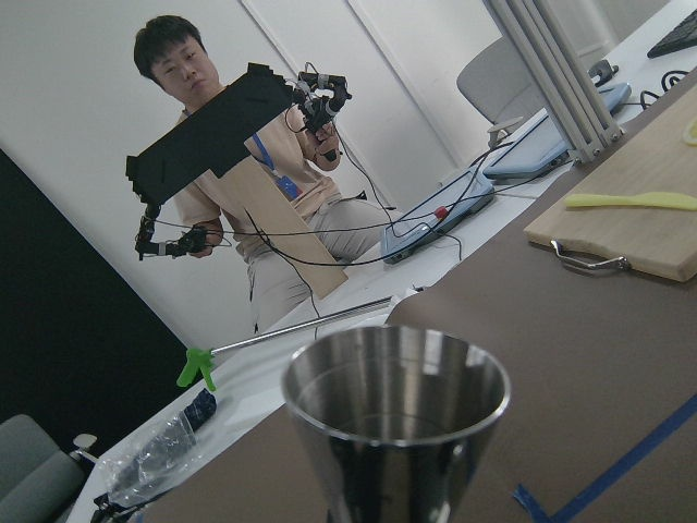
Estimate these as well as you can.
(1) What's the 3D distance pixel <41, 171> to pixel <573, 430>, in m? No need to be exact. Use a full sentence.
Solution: The real-world distance between pixel <41, 171> and pixel <573, 430> is approximately 2.5 meters.
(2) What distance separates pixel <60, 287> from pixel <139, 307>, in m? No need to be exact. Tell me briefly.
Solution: Straight-line distance, pixel <60, 287> to pixel <139, 307>: 0.3 meters.
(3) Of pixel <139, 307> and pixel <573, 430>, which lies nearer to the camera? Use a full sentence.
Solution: Looking at pixel <139, 307> and pixel <573, 430>, what sits nearer the lens is pixel <573, 430>.
